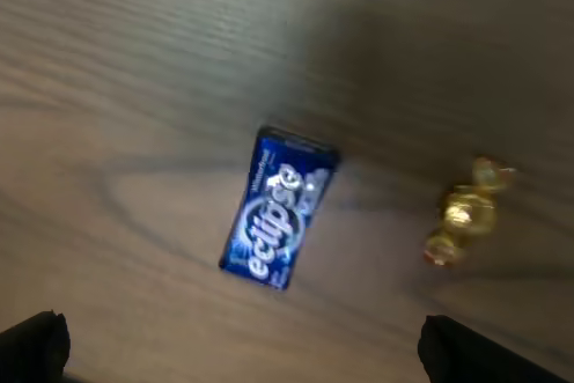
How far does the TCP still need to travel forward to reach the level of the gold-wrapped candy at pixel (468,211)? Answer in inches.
approx. 3.1 in
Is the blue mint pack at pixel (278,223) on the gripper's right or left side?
right
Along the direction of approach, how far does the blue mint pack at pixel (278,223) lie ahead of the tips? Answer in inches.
approx. 3.7 in
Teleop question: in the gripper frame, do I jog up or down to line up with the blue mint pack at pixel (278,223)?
down
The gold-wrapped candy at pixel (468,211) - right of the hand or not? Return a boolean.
true
